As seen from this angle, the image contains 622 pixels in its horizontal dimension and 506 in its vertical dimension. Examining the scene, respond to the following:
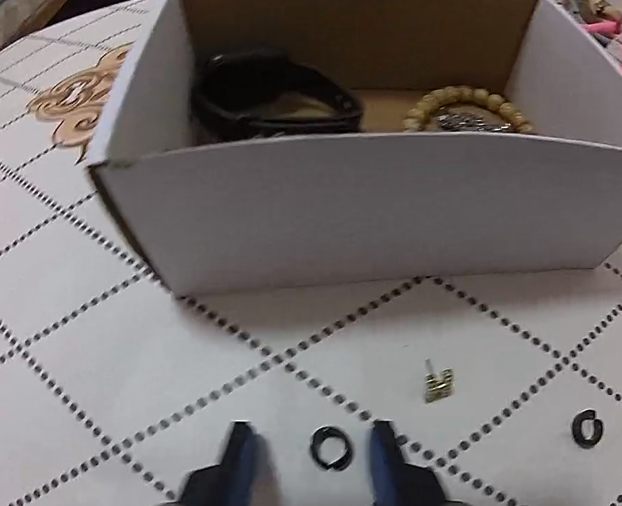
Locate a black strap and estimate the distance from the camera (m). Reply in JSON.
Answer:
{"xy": [273, 96], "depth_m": 0.202}

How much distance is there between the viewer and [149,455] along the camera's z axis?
0.12 m

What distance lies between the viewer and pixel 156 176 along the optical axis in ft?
0.31

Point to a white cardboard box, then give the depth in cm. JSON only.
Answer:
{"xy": [375, 214], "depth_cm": 11.9}

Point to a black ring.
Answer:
(330, 447)

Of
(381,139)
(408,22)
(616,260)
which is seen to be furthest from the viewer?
(408,22)

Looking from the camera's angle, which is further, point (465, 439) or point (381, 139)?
point (465, 439)

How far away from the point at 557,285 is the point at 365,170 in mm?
106

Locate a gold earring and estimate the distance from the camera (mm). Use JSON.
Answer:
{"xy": [439, 383], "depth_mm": 126}

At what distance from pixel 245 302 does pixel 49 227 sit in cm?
10.7

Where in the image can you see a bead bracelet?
(472, 105)

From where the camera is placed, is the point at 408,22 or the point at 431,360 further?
the point at 408,22

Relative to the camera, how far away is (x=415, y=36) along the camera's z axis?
0.19 m

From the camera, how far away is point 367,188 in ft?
0.36

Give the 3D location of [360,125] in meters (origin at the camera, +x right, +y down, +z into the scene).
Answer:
(0.022, -0.058, 0.184)

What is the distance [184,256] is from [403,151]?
72 millimetres

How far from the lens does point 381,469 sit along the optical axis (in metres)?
0.10

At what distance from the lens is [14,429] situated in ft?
0.40

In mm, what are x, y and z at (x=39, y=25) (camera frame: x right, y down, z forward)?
(-490, -449, 584)

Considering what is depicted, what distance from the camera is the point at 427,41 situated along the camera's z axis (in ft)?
0.62

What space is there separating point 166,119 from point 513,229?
12.6 cm

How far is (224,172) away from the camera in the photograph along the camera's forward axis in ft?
0.32
